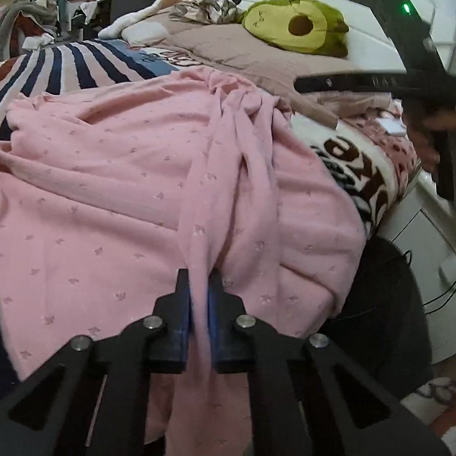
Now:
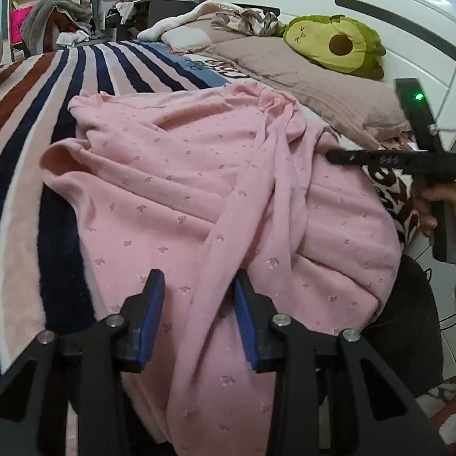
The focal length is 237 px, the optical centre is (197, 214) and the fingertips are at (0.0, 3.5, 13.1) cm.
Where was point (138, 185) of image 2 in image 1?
[42, 180]
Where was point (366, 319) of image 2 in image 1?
[317, 314]
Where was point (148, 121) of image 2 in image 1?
[73, 115]
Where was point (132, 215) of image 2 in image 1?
[35, 210]
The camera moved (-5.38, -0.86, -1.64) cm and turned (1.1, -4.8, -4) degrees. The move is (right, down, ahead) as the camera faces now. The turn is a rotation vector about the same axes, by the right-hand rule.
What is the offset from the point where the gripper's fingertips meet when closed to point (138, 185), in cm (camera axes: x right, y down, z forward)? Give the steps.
Match in image 1: (42, 180)
Lens distortion: too large to triangulate
Estimated depth ≈ 16.5 cm
Right of the camera = (x − centre x) × depth / focal length = (138 − 197) × 16.5 / 237 = -4.1 cm
Down from the camera = (y − centre y) × depth / focal length = (185 − 214) × 16.5 / 237 = -2.0 cm
From the fingertips = (right, down, depth) − fingertips = (-4.1, -2.0, 16.5) − (0.0, 3.5, 13.1) = (-4.1, -5.5, 3.4) cm
If I closed now, would that point be between the fingertips? no
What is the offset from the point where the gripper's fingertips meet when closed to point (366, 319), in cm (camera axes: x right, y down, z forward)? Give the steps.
Match in image 1: (317, 314)
Lens distortion: too large to triangulate
Estimated depth ≈ 14.4 cm
Right of the camera ≈ 13.9 cm
Down from the camera ≈ 8.6 cm
From the fingertips = (right, down, depth) − fingertips = (13.9, 8.6, 14.4) − (0.0, 3.5, 13.1) = (13.9, 5.1, 1.3) cm
If I closed now, would that point be between the fingertips? no
